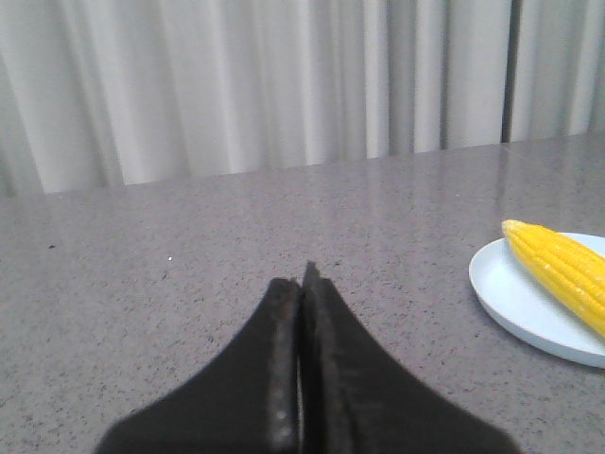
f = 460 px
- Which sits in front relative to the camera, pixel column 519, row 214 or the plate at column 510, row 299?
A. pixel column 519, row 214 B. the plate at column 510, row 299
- B
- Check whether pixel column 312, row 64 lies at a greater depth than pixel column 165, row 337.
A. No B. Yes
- B
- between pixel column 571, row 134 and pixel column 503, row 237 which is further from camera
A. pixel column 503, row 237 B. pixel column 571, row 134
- B
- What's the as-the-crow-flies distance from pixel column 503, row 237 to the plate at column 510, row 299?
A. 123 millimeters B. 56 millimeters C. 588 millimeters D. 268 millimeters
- A
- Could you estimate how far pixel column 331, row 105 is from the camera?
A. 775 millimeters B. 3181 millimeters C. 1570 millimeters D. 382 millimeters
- A
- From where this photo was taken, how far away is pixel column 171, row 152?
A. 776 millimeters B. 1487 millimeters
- A
